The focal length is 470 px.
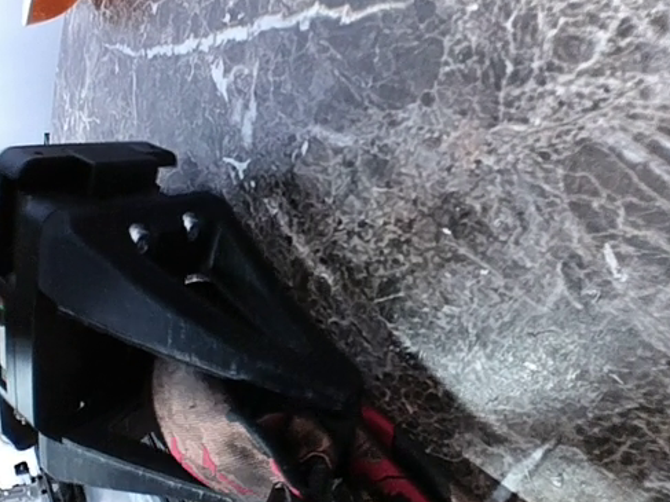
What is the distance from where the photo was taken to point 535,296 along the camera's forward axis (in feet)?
0.26

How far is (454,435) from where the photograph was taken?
0.10 metres

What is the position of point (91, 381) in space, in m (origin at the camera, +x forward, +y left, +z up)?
(0.128, 0.075, -0.040)

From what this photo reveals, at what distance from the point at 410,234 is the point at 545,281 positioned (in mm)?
33

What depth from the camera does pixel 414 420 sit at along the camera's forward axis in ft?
0.34

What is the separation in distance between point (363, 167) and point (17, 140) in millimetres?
632

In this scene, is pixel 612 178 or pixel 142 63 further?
pixel 142 63

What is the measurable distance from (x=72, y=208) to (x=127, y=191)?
0.04 meters

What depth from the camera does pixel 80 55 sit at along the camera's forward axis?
1.191 feet

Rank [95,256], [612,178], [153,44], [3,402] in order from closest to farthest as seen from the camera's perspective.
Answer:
[612,178], [95,256], [3,402], [153,44]

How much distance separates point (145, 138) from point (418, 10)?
175mm

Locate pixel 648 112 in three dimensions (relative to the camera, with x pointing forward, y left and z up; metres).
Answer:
(0.061, -0.050, 0.022)

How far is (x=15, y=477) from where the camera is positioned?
2.34m

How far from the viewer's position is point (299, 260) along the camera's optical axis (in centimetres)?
13.2

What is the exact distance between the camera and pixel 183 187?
190 mm

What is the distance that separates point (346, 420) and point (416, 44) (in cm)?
8.3

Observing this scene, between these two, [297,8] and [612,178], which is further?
[297,8]

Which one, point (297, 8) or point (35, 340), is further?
point (297, 8)

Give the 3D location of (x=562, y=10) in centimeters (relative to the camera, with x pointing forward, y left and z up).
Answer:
(7.0, -4.1, 4.2)

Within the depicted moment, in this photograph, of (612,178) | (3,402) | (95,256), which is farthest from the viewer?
(3,402)

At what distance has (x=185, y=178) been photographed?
0.616 ft

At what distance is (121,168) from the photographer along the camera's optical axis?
0.417 feet

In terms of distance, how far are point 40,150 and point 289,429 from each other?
9.4 centimetres
